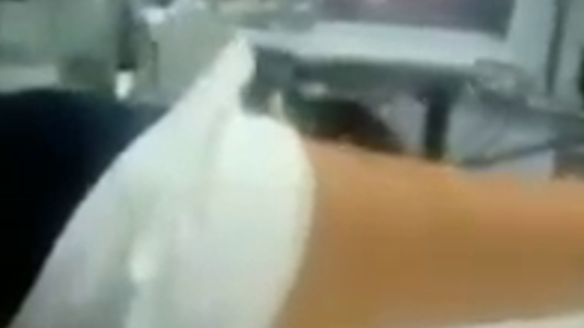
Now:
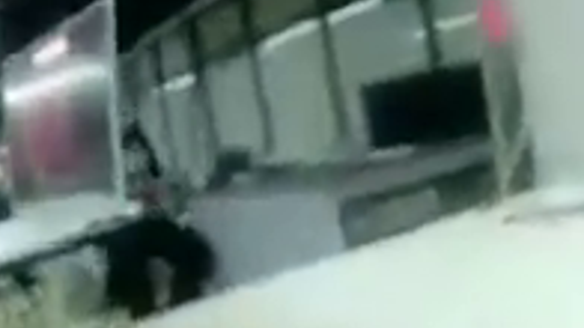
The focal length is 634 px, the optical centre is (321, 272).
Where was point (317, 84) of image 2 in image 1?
[542, 31]
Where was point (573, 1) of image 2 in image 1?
out of view
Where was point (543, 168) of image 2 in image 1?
out of view
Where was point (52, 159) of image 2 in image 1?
out of view
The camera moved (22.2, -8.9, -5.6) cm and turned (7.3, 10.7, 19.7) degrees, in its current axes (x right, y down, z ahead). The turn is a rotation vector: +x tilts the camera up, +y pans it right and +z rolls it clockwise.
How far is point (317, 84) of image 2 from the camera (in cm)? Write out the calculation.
Same point in image 1: (542, 31)
Lens distortion: too large to triangulate
Depth: about 457.0 cm
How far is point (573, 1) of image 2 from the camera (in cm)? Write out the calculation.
Same point in image 1: out of view, so can't triangulate
Depth: about 241.8 cm
